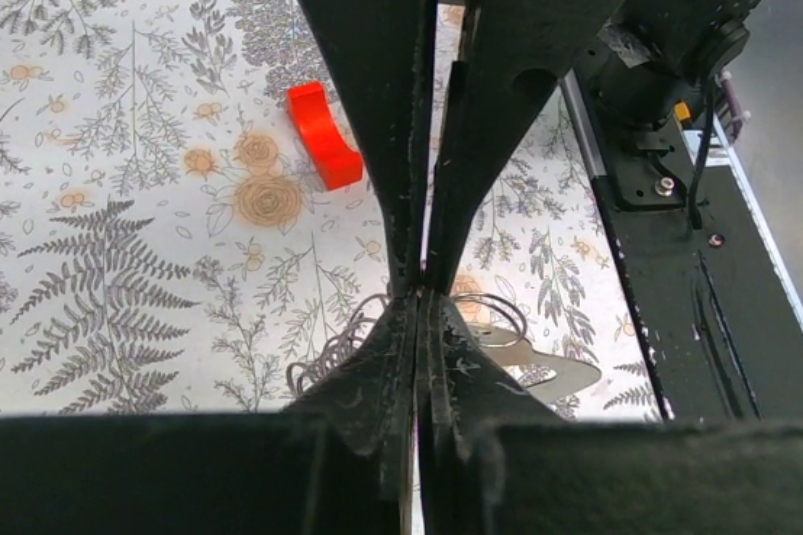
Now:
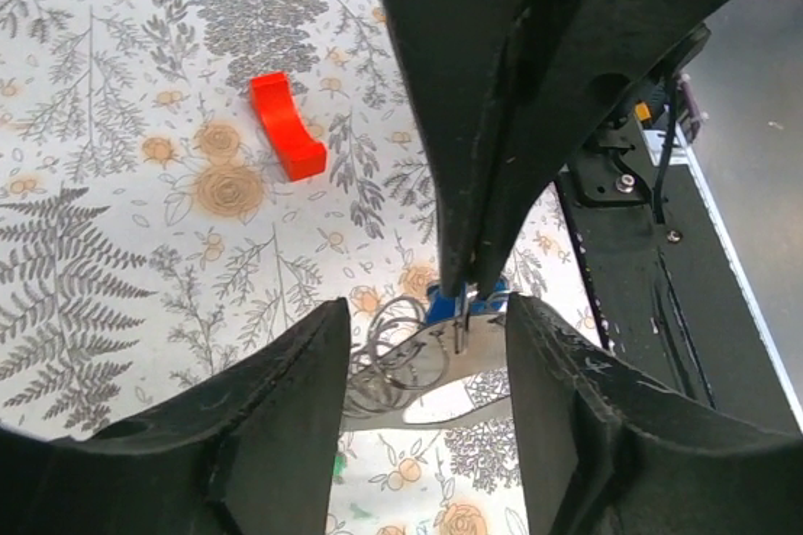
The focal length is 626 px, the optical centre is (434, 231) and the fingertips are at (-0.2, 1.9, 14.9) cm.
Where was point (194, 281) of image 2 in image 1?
[236, 292]
